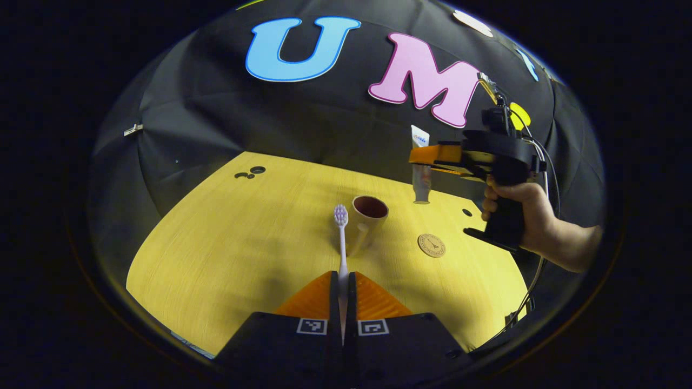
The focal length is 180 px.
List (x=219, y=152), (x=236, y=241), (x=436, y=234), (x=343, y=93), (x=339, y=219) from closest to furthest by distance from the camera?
(x=339, y=219) < (x=236, y=241) < (x=343, y=93) < (x=436, y=234) < (x=219, y=152)

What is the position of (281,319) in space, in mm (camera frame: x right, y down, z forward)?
(-32, 70, 63)

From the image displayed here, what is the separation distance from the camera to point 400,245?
1.326 feet

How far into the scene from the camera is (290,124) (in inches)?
19.70

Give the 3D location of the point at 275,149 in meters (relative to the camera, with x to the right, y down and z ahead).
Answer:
(-0.259, -0.209, 0.585)

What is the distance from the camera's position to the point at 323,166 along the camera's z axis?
0.664 m

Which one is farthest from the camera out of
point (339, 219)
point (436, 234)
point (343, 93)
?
point (436, 234)

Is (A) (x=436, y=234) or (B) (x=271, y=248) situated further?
(A) (x=436, y=234)

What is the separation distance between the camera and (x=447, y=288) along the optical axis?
30.3 cm

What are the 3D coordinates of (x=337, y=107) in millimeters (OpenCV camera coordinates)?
(-25, -309, 453)

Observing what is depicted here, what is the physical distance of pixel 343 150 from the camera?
23.16 inches

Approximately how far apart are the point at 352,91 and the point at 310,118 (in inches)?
6.38

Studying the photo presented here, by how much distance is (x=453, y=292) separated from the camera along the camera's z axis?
11.51 inches

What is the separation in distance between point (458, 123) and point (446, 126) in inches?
1.98

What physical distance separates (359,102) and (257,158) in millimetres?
452

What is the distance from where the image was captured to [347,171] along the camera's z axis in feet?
2.199

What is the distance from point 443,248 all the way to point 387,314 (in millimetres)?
435

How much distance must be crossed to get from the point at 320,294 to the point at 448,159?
22.3 cm

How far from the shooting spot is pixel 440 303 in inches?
10.43

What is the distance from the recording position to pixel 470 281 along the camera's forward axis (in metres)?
0.321

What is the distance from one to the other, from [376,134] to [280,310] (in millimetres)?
563

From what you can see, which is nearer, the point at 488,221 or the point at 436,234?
the point at 488,221

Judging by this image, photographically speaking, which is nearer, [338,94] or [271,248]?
[271,248]
